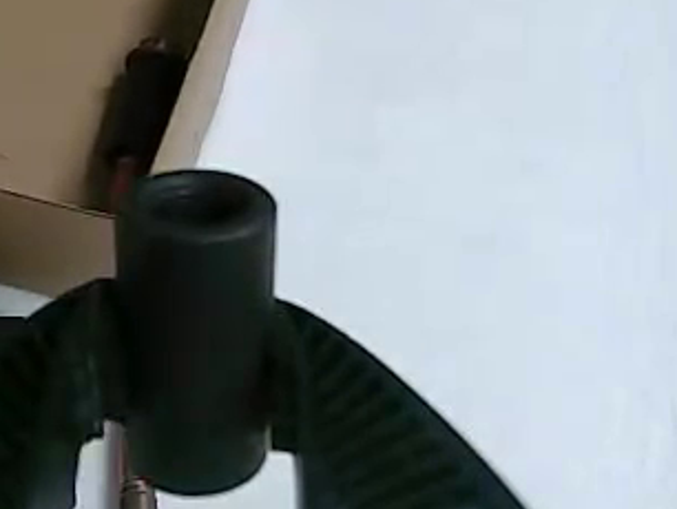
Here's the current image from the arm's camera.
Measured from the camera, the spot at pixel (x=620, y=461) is 0.29 m away.
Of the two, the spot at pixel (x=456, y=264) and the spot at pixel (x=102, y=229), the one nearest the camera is the spot at pixel (x=102, y=229).
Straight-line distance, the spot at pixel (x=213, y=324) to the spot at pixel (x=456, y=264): 0.20 m.
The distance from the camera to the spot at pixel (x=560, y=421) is 0.29 m.
